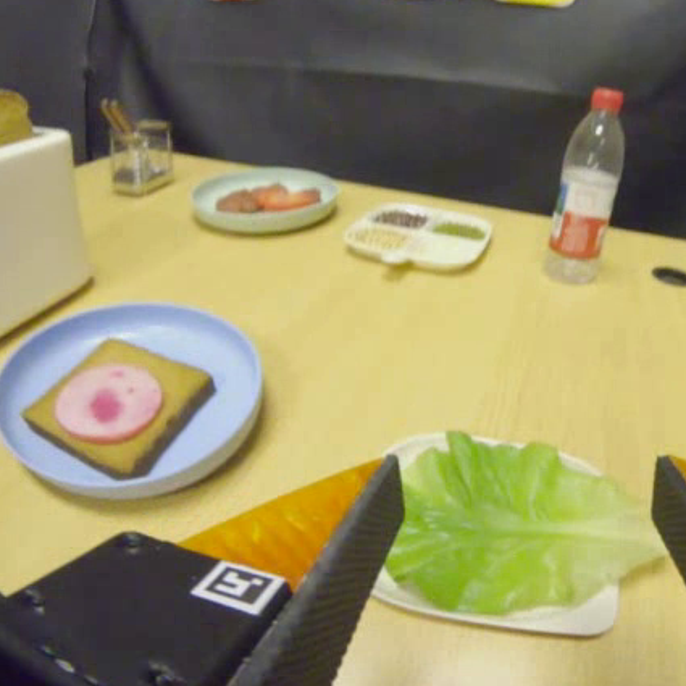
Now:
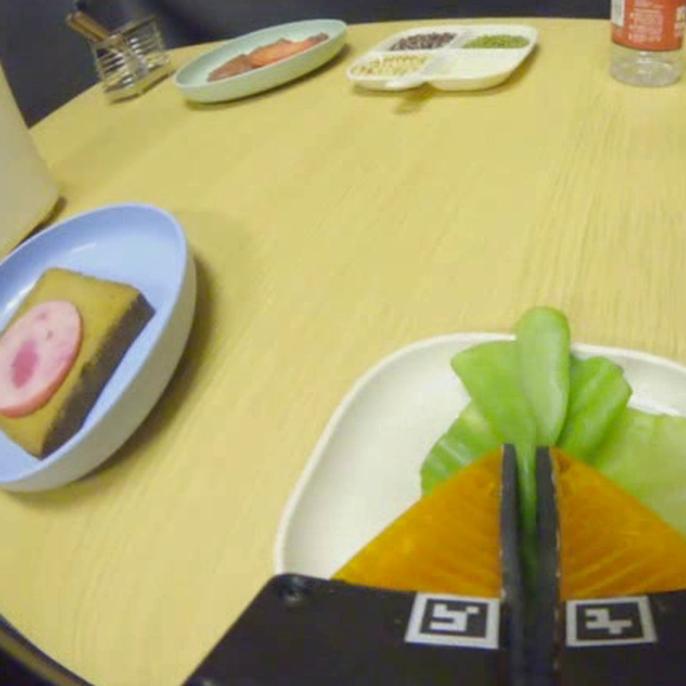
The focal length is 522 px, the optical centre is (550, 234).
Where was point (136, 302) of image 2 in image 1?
[207, 382]
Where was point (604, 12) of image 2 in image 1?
[545, 213]
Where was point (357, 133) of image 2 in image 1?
[354, 290]
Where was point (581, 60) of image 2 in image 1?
[523, 256]
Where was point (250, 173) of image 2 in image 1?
[266, 304]
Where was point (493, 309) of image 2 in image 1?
[463, 427]
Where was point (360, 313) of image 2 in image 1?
[375, 421]
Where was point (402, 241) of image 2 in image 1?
[398, 378]
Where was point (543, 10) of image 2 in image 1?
[496, 200]
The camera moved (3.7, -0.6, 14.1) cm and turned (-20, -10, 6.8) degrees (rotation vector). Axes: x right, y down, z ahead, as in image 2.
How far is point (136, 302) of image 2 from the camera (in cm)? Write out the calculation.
Same point in image 1: (207, 382)
Lens distortion: too large to triangulate
Estimated depth ≈ 18.2 cm
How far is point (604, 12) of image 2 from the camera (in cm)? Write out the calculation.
Same point in image 1: (545, 213)
Lens distortion: too large to triangulate
Estimated depth ≈ 69.5 cm
